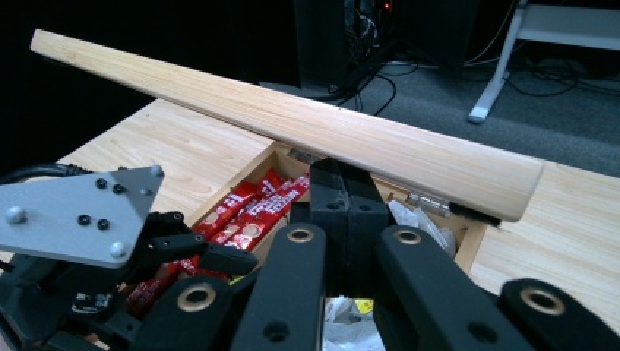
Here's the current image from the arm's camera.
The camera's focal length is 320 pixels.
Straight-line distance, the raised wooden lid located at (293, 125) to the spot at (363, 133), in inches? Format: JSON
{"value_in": 0.8}
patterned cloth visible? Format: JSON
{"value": false}
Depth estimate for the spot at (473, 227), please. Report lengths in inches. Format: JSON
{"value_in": 9.4}
